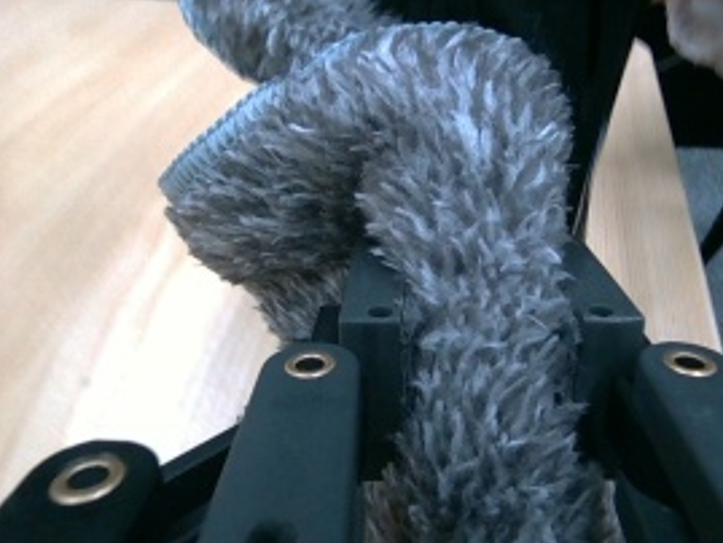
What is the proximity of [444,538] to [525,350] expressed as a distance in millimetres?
29

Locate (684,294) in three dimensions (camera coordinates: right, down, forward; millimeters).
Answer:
(138, 10, 235)

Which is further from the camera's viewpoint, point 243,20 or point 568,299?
point 243,20

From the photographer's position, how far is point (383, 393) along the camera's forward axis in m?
0.08

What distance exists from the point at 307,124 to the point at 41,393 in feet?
0.56

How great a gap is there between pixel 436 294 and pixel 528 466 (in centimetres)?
2.8

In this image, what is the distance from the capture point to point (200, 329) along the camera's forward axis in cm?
23.8

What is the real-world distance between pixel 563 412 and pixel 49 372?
205 millimetres

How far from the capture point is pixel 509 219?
0.293 ft

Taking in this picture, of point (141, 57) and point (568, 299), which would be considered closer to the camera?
point (568, 299)

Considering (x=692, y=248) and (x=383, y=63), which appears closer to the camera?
(x=383, y=63)

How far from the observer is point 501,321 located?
84 mm

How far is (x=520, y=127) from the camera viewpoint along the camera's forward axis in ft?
0.30

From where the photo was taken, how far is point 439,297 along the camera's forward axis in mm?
87

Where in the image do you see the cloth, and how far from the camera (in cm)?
(460, 170), 9.2 cm

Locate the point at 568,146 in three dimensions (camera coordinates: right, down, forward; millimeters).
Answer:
(35, -21, 96)

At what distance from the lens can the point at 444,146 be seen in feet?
0.31

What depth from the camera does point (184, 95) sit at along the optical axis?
1.219 feet
